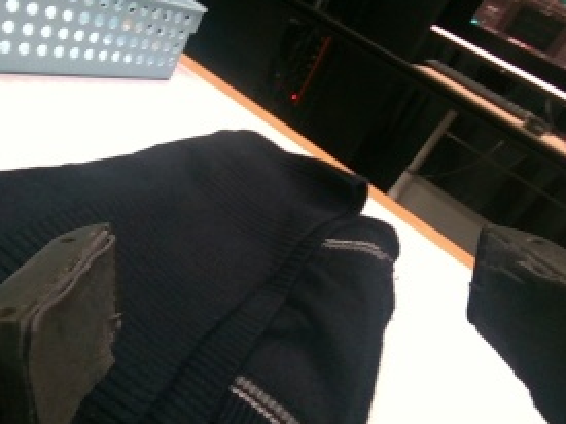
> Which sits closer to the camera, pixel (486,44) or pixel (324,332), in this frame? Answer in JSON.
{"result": "pixel (324,332)"}
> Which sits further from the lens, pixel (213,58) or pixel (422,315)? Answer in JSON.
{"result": "pixel (213,58)"}
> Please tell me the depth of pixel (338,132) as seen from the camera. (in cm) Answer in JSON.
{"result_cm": 187.3}
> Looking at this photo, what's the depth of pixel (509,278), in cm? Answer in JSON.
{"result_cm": 8.8}
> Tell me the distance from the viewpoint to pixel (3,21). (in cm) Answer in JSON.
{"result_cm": 30.5}
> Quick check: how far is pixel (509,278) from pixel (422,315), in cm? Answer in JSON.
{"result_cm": 26.7}
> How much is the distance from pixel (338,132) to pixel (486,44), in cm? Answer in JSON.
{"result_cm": 60.9}
